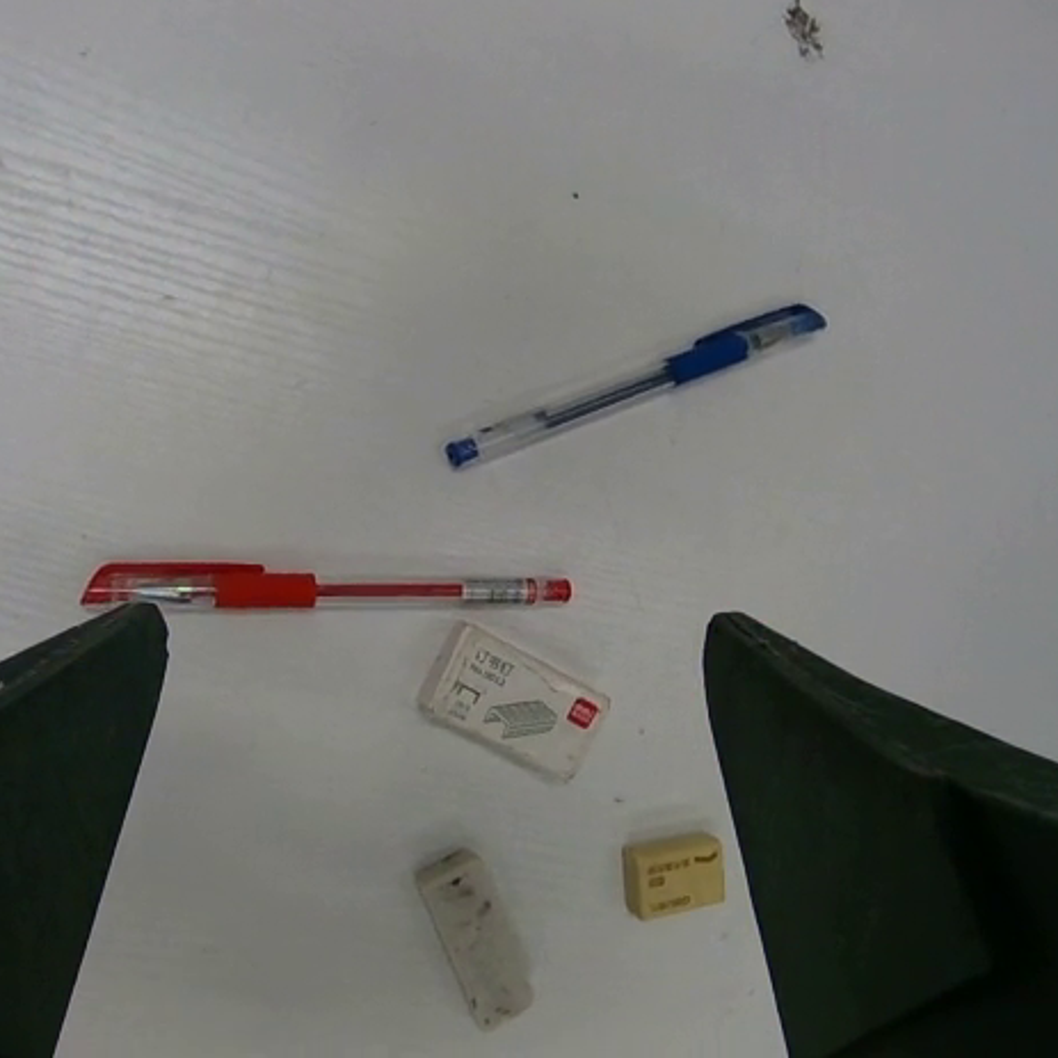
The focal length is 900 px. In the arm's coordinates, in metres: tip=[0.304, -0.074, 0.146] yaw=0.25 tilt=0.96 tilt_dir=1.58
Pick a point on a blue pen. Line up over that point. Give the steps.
Blue pen: at (727, 348)
Going straight down, the gripper lands at: (307, 595)
Error right in the image ≈ 0.142 m
Error up in the image ≈ 0.084 m
Image right, in the arm's axes = (cos(yaw), sin(yaw)) = (cos(0.25), sin(0.25)) = (0.969, 0.247)
Image up, in the arm's axes = (-sin(yaw), cos(yaw)) = (-0.247, 0.969)
Move = error right · image right + error up · image up = 0.142 · (0.969, 0.247) + 0.084 · (-0.247, 0.969) = (0.117, 0.116) m
Target = tip + move = (0.304, -0.074) + (0.117, 0.116) = (0.421, 0.042) m
Distance to move = √(0.117² + 0.116²) = 0.165 m
Lined up to begin with (within 0.02 m)? 0.165 ≥ 0.02, so no
